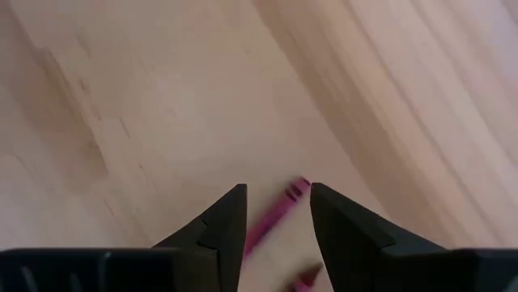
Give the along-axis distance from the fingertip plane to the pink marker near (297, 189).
2.6 centimetres
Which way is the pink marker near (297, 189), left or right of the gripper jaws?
right
